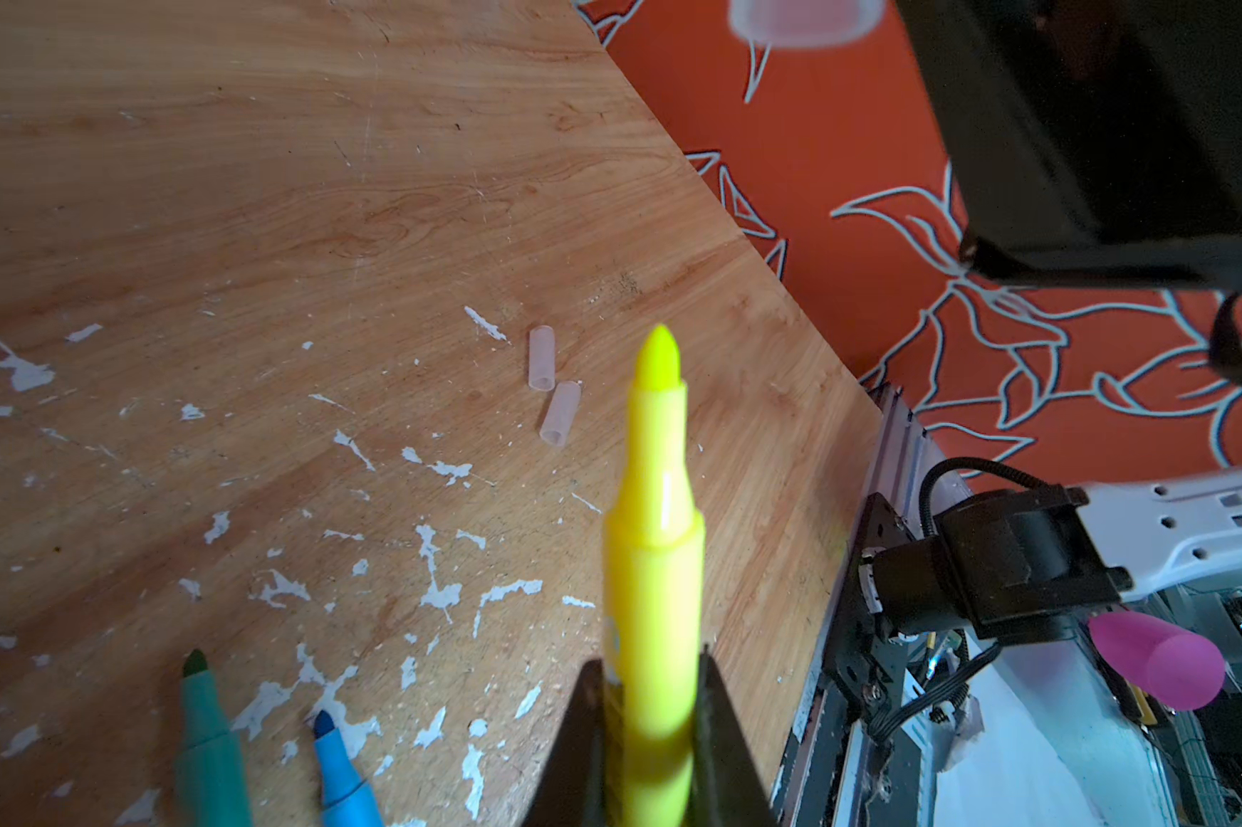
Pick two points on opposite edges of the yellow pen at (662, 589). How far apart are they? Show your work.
Real span ≈ 1.3 cm
Edges: (605, 589), (702, 590)
Span in pixels = sqrt((702 - 605)^2 + (590 - 589)^2) = 97 px
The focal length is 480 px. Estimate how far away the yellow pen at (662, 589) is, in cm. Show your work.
Distance from the camera = focal length * real span / span in pixels = 480 * 1.3 / 97 = 6.4 cm
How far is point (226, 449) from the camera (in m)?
0.19
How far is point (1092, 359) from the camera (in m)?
0.52
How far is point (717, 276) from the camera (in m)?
0.48
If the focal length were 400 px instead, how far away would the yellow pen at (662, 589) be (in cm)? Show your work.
Distance from the camera = focal length * real span / span in pixels = 400 * 1.3 / 97 = 5.4 cm
